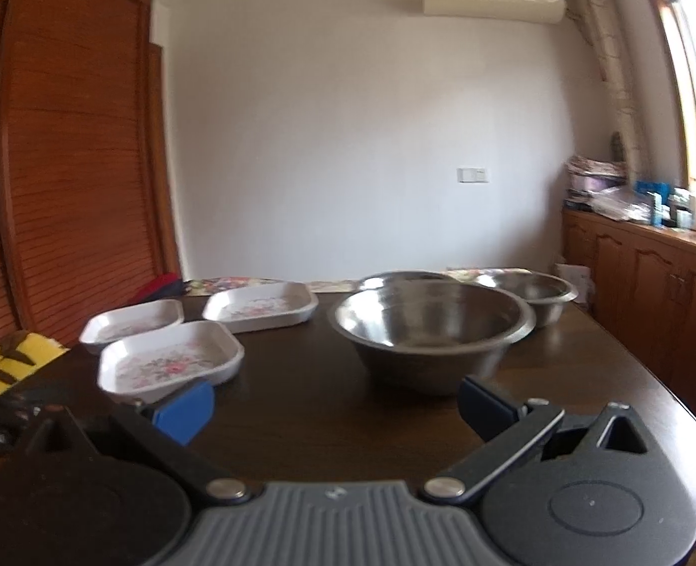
How do the point at column 608, row 367 and the point at column 424, row 106 compare, which is closer to the camera?
=> point at column 608, row 367
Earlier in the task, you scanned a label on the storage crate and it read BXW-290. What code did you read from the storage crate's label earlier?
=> BXW-290
In the actual world, the large bowl at column 431, row 335 is how far from the point at column 322, row 13? Give it in feet. Just the number.
=> 7.7
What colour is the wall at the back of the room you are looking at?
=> White
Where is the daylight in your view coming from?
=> A window on the right
I want the one farther from the camera, the large bowl at column 431, row 335 or the point at column 418, row 224.
=> point at column 418, row 224
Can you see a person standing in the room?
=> No, there is no person in view.
